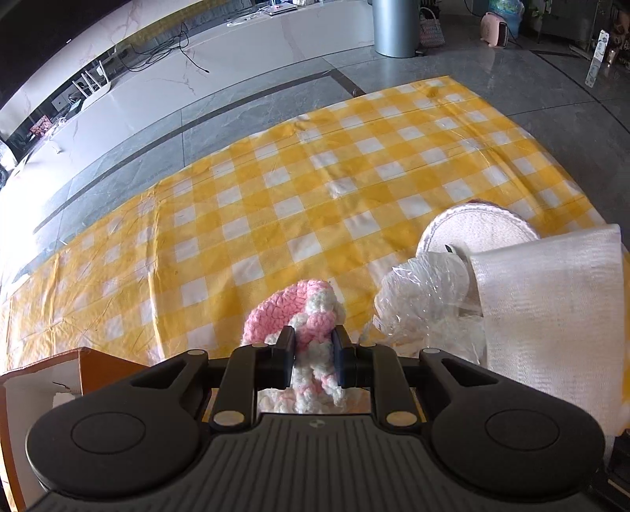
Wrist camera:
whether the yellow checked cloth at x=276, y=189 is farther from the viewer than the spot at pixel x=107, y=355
yes

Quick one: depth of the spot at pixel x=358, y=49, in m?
1.305 metres

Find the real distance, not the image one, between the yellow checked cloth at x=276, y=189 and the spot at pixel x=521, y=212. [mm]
294 millimetres

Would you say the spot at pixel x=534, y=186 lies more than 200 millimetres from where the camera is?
yes

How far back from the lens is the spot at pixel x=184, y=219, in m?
0.340 metres

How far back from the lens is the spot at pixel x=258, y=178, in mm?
353 millimetres

